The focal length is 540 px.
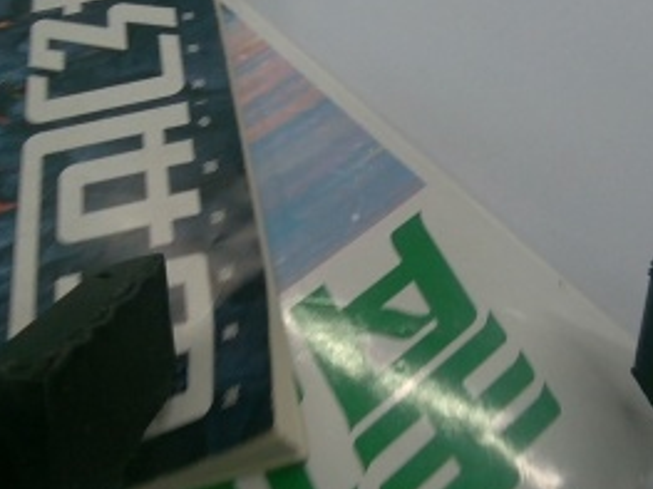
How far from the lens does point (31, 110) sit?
140 millimetres

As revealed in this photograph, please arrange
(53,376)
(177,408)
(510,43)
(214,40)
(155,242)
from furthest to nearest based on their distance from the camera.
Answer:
(510,43), (214,40), (155,242), (177,408), (53,376)

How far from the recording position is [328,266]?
0.389 feet

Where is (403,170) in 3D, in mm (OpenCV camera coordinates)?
(19, -18, 131)

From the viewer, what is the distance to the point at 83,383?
65 mm

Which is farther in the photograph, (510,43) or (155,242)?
(510,43)

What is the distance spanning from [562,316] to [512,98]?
0.080 meters

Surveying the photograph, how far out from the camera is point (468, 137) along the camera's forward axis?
6.12 inches

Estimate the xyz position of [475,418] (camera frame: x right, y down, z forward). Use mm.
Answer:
(28, 33, 101)

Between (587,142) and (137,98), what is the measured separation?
12.3 cm

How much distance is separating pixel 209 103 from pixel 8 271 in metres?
0.059

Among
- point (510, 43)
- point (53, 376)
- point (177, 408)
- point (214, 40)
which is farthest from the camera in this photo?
point (510, 43)

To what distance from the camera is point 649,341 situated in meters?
0.081

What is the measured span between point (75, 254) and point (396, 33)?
0.124 metres

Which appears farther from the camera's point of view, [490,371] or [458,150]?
[458,150]

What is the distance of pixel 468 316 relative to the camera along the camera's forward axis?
0.111m

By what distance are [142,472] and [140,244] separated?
0.049m

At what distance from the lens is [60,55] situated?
5.88 inches

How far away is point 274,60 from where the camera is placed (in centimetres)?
15.3

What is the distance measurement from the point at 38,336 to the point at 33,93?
10.0 centimetres

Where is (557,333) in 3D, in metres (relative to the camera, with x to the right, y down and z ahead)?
(0.047, 0.018, 0.107)

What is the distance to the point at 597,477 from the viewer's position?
3.69 inches

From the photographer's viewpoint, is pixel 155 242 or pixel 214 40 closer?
pixel 155 242
